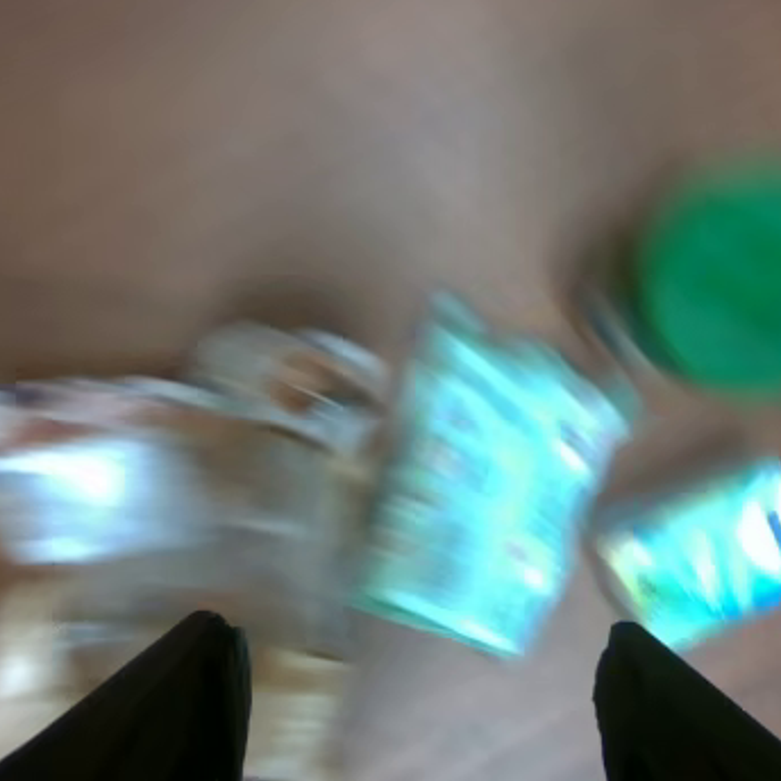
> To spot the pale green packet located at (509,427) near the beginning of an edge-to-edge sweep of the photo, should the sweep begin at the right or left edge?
right
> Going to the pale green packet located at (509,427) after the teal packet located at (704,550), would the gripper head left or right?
left
